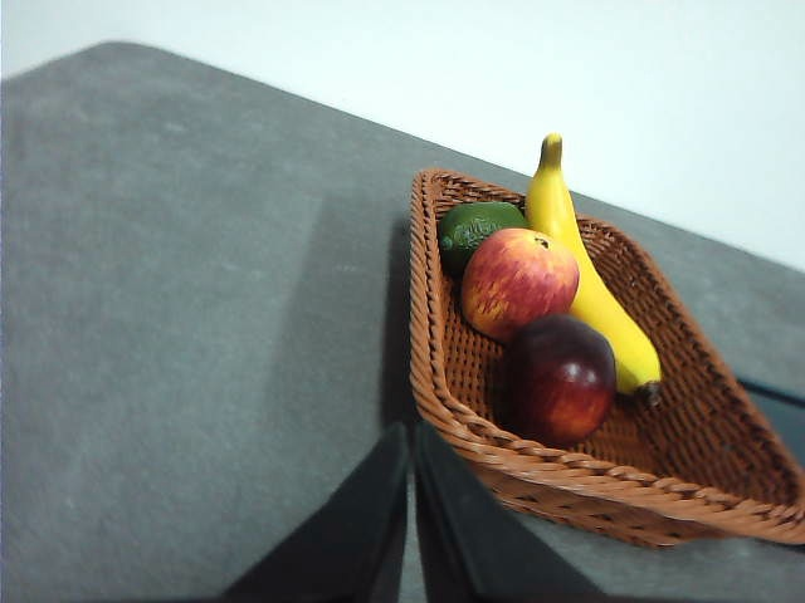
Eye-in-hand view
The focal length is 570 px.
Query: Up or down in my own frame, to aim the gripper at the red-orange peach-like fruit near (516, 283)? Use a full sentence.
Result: To aim directly at the red-orange peach-like fruit near (516, 283), the end effector must shift, in its own frame, down.
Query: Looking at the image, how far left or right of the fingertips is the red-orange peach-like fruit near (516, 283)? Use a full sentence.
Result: Laterally, the red-orange peach-like fruit near (516, 283) lies away from the gripper tips by 0.060 m to the right.
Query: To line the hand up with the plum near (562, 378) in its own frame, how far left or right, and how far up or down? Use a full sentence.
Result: To center the plum near (562, 378) on the tool axis, the gripper moves 0.071 m to the right and 0.058 m down.
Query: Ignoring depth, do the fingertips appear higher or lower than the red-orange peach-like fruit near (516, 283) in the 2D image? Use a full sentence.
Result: The fingertips are lower in the 2D image.
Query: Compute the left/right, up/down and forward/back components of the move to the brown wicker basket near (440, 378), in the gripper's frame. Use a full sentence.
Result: Using the gripper's own axes, the move from the fingertips to the brown wicker basket near (440, 378) is 0.011 m to the right, 0.041 m down and 0.104 m forward.
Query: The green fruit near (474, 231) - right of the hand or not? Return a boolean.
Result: True
